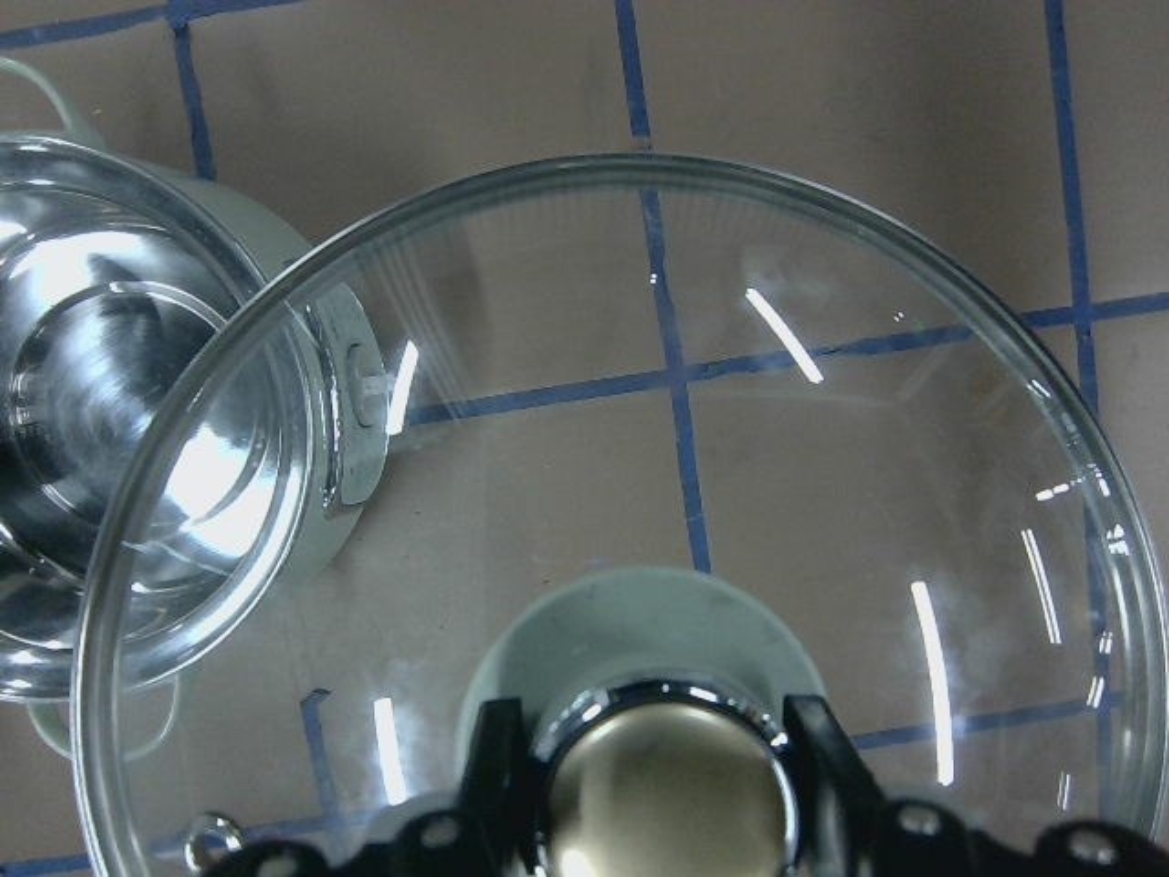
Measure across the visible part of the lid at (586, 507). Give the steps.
Actual span: about 23.8 cm
Endpoints: (106, 525), (1128, 488)
Span in the image = sqrt((1128 - 106)^2 + (525 - 488)^2) = 1023 px
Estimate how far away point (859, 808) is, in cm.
11.6
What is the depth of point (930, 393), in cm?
45.3
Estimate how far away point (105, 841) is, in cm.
18.5
